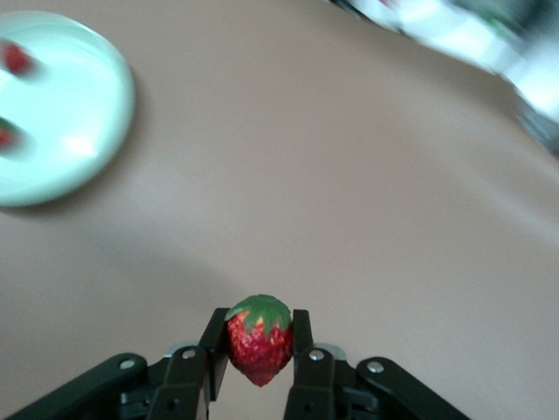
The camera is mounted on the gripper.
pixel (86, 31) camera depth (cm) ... 33.9
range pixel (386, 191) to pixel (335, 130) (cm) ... 7.7
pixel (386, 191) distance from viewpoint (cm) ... 31.7
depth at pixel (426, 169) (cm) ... 32.2
